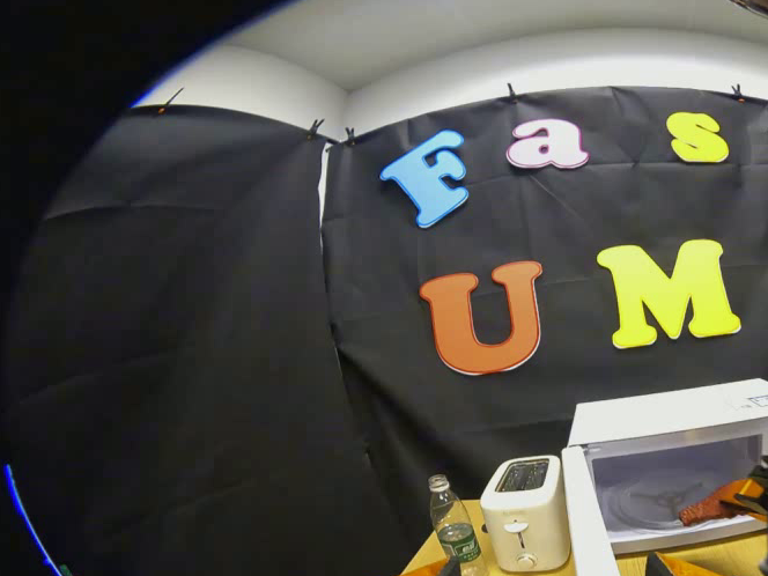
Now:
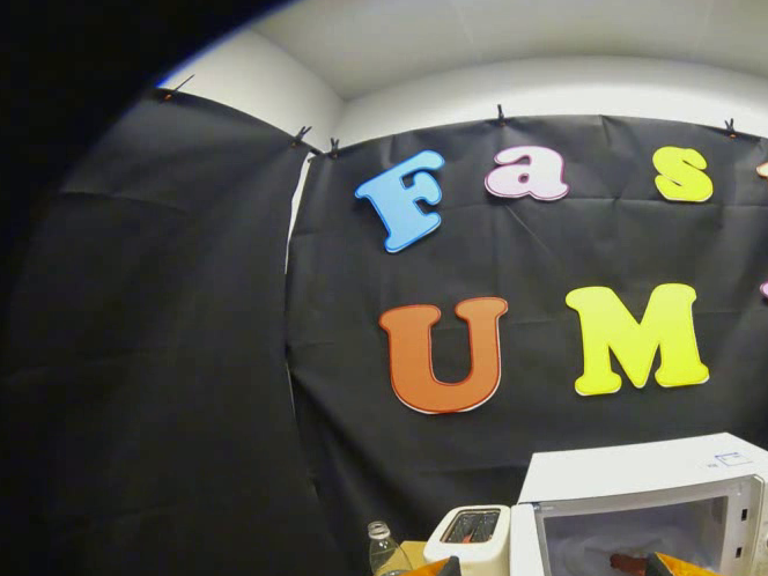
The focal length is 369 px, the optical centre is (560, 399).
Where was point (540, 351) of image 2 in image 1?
[577, 308]
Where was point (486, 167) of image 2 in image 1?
[505, 141]
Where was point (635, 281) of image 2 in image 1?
[663, 239]
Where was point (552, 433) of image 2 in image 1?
[594, 385]
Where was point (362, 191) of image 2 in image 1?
[387, 173]
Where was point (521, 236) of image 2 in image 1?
[548, 203]
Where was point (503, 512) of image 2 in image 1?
[552, 461]
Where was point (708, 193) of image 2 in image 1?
[724, 154]
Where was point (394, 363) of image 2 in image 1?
[438, 330]
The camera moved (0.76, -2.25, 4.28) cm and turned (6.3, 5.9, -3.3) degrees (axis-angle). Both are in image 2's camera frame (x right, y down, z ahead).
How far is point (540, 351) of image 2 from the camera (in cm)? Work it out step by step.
In image 1: (577, 308)
Lens distortion: too large to triangulate
Depth ~ 84.0 cm
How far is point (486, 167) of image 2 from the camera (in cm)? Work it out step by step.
In image 1: (505, 141)
Lens distortion: too large to triangulate
Depth ~ 80.7 cm
